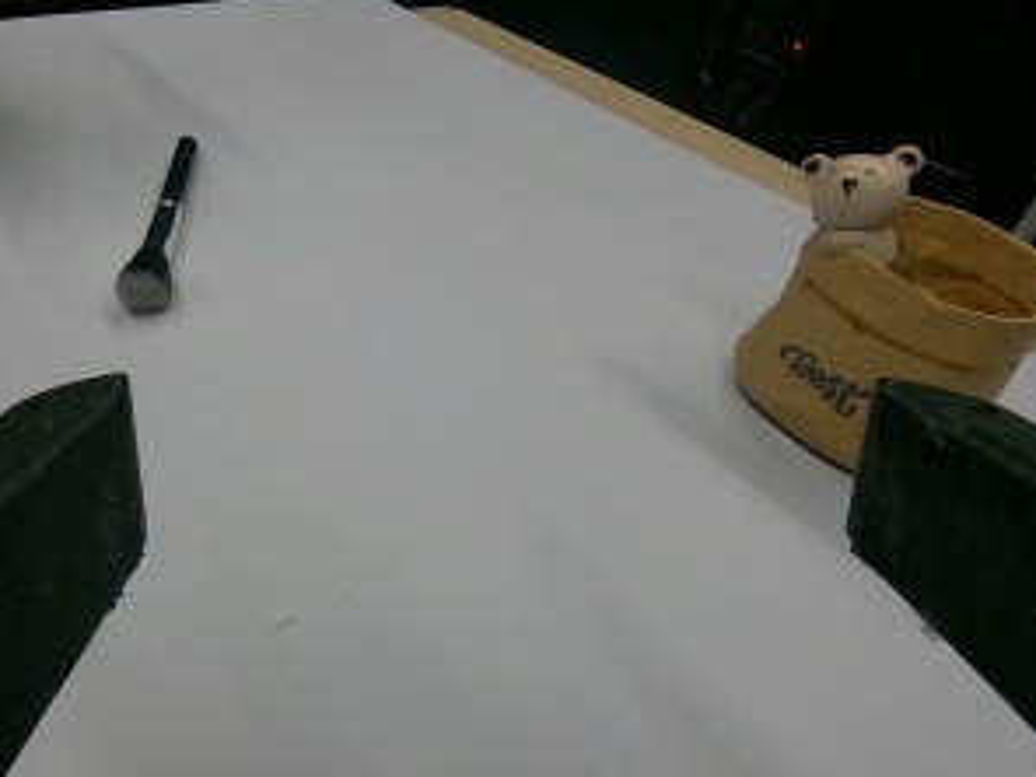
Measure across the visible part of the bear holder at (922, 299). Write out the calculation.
True size: about 9.9 cm
Edge pixels: (780, 428), (957, 211)
Apparent size = sqrt((957 - 780)^2 + (428 - 211)^2) = 280 px
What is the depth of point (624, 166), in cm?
46.2
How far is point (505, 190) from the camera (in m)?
0.419
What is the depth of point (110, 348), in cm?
28.8
